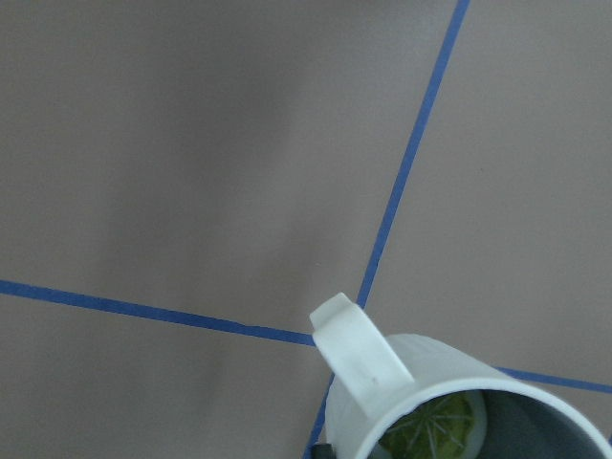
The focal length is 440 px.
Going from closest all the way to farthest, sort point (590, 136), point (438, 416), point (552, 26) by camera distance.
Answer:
point (438, 416) < point (552, 26) < point (590, 136)

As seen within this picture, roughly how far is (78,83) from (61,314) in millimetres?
164

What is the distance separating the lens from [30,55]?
0.926 ft

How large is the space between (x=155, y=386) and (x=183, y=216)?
14.2cm

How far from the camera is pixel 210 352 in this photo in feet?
1.196

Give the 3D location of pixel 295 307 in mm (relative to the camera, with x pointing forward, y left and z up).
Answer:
(376, 10, -64)

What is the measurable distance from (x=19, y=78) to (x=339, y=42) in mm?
219

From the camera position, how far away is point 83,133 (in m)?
0.301

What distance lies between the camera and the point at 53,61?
286 mm

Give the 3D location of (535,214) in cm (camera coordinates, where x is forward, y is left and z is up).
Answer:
(42.2, -21.7, 1.7)

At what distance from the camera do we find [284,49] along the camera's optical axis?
0.324 meters

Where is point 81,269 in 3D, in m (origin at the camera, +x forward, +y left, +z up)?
(0.322, 0.163, -0.027)

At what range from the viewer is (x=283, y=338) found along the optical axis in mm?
380

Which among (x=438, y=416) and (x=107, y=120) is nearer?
(x=438, y=416)

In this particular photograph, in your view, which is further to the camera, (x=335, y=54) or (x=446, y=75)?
(x=446, y=75)

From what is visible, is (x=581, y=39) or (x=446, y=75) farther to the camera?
(x=581, y=39)

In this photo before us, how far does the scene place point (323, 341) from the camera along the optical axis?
0.504 feet

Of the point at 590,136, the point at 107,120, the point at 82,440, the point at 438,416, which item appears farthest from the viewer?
the point at 590,136

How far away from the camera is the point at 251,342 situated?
37.2 centimetres

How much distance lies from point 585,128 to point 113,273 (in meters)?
0.432

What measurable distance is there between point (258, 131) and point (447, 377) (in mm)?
229

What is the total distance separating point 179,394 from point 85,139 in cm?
21.2

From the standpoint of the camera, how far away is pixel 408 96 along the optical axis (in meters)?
0.359
